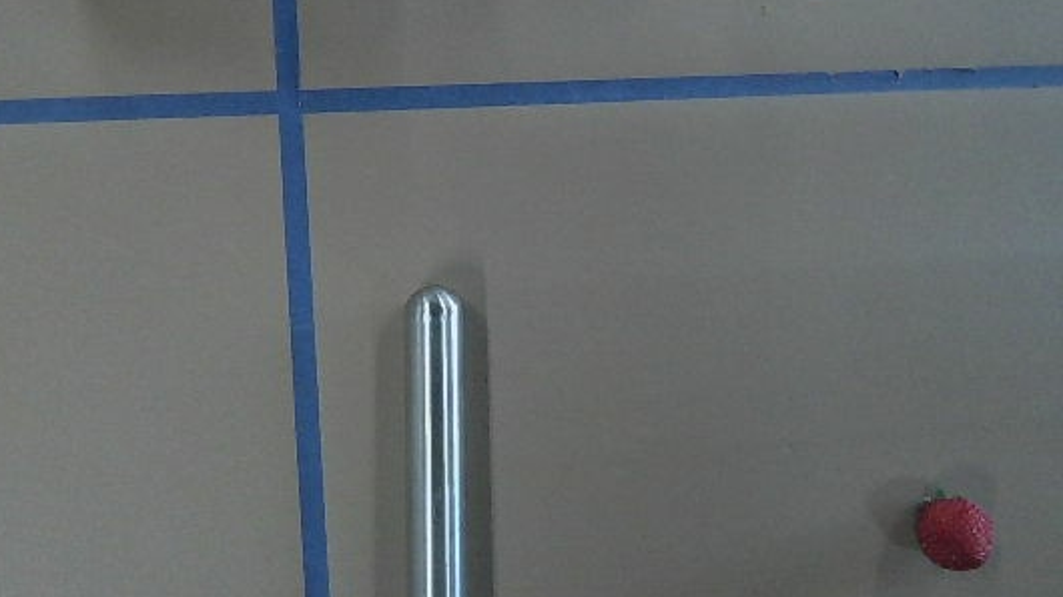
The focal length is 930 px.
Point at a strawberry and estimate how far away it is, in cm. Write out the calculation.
Pixel: (953, 527)
Edge pixels: (945, 568), (964, 497)
Size in pixels = √((964 - 945)² + (568 - 497)²) = 73 px
Real size ≈ 3.1 cm
Depth = focal length · real size / size in pixels = 930 · 3.1 / 73 = 39.5 cm
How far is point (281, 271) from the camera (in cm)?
38.1
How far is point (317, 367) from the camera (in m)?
0.382
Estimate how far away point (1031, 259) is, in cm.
41.9
